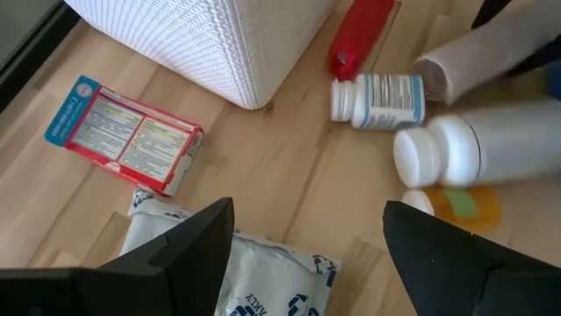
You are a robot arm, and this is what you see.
[request] Of the left or right border of the picture, which does the large white bottle at pixel <491, 150> sit away from?
[a] right
[b] left
[reply] b
[request] Taking x to grow rightward, would the offset dx = x_object - x_centre for the large white bottle at pixel <491, 150> be negative or positive?
[a] positive
[b] negative
[reply] a
[request] Explaining to a person looking back at the camera: is the small white bottle at pixel <377, 99> on their right or left relative to the white printed packet at pixel <262, 272>?
[a] left
[b] right
[reply] a
[request] Which would survive longer if the image were gradually cropped from the left: the white printed packet at pixel <262, 272> or the small white bottle at pixel <377, 99>?
[a] the white printed packet
[b] the small white bottle
[reply] b
